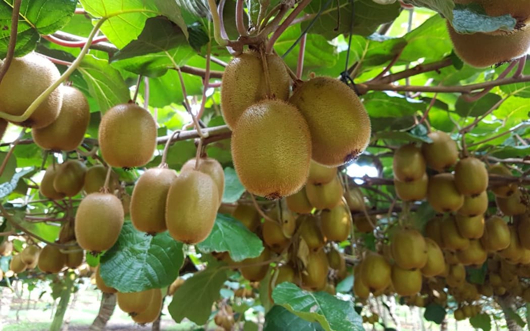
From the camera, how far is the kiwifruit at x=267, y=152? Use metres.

About 0.32 m.

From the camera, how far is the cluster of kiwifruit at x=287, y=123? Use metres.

About 0.33 m.

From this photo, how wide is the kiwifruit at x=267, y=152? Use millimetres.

About 51 mm.

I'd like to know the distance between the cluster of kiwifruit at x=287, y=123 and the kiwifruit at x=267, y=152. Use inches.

About 1 in.

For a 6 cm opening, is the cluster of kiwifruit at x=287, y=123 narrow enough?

No.

